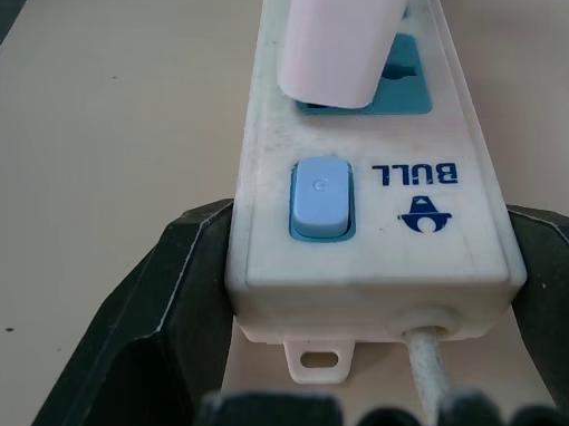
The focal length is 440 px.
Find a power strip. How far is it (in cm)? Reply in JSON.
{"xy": [431, 258], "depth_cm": 8.0}
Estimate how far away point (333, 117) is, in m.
0.102
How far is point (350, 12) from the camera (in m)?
0.083
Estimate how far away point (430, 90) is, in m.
0.108
